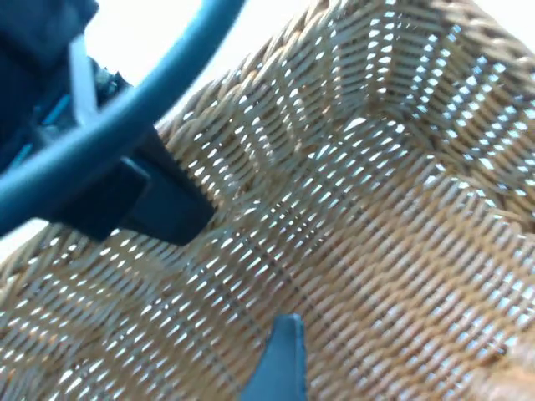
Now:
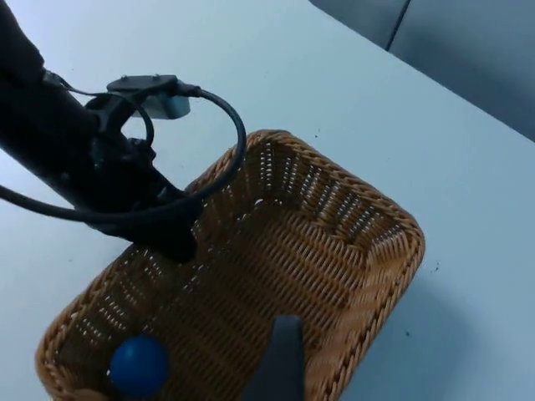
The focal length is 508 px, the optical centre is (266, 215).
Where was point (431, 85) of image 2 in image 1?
out of view
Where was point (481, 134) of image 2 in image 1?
out of view
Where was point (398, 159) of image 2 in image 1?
out of view
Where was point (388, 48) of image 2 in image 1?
out of view
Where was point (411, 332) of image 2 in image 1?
out of view
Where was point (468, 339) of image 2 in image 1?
out of view
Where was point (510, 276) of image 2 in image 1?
out of view
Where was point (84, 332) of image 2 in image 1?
out of view
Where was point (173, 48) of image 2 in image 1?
out of view
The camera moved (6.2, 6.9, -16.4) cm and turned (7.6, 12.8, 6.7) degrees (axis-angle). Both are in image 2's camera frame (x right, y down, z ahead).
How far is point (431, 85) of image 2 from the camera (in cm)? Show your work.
In image 1: out of view, so can't triangulate
Estimated depth ≈ 64.3 cm
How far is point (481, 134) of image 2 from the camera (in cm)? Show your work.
In image 1: out of view, so can't triangulate
Estimated depth ≈ 61.6 cm
